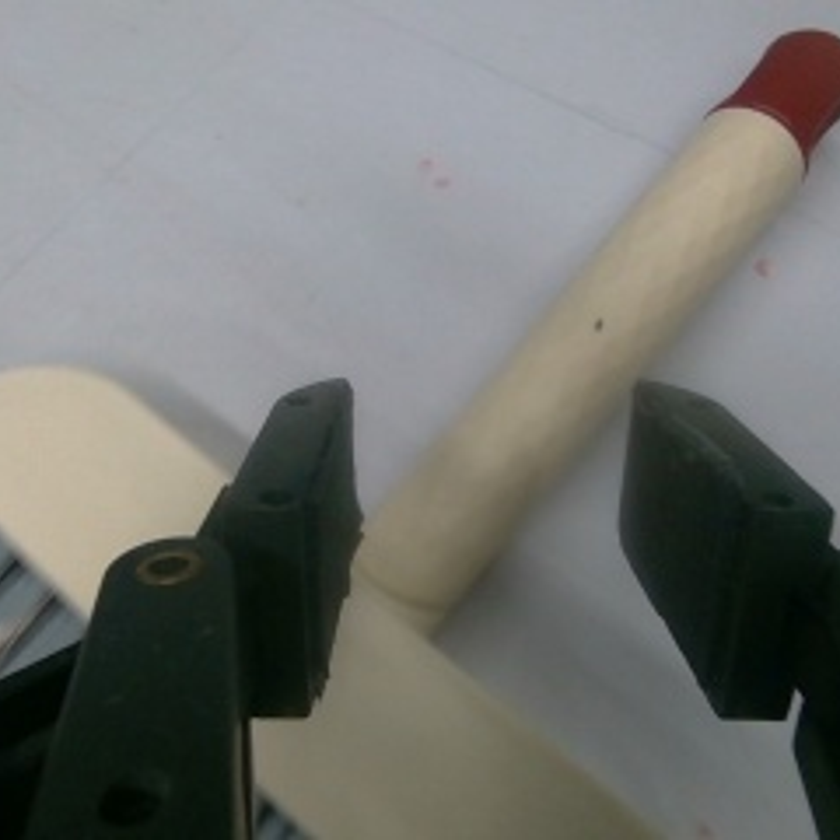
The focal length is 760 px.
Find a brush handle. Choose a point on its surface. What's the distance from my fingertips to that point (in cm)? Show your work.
Where the fingertips would meet: pixel (489, 464), depth ~ 11.2 cm
Brush handle: pixel (442, 526), depth ~ 13.6 cm
Ahead = object depth - fingertip depth = 13.6 - 11.2 = 2.4 cm
Right of the fingertips ~ -0.6 cm
Down from the fingertips ~ 1.3 cm
Distance = sqrt(ahead**2 + right**2 + down**2) = sqrt(2.4**2 + (-0.6)**2 + 1.3**2) = 2.8 cm
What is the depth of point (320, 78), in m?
0.18
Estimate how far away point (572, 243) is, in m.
0.16
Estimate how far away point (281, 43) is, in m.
0.19
